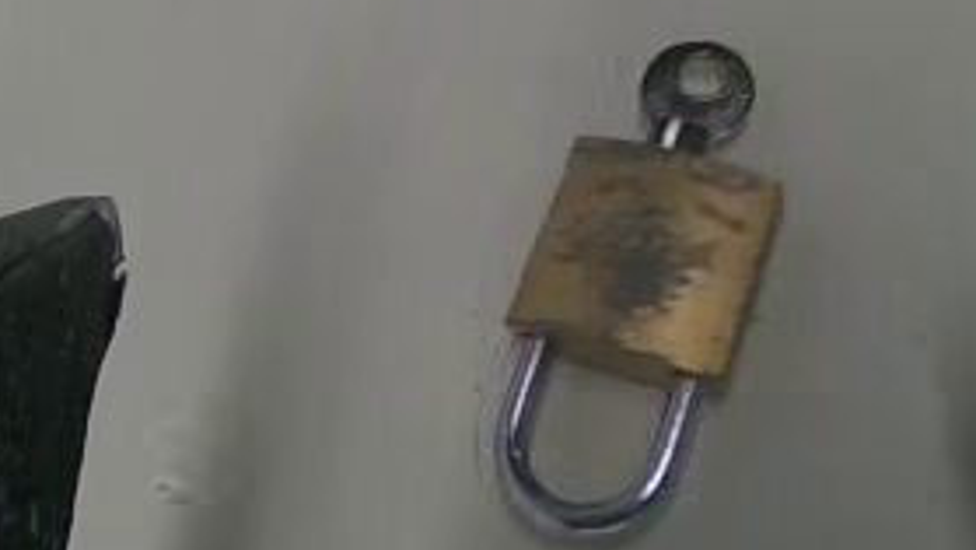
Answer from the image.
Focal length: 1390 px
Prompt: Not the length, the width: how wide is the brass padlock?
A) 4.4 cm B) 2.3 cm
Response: B

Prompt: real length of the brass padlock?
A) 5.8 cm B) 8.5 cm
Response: A

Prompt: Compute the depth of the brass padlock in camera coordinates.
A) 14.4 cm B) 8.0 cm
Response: A

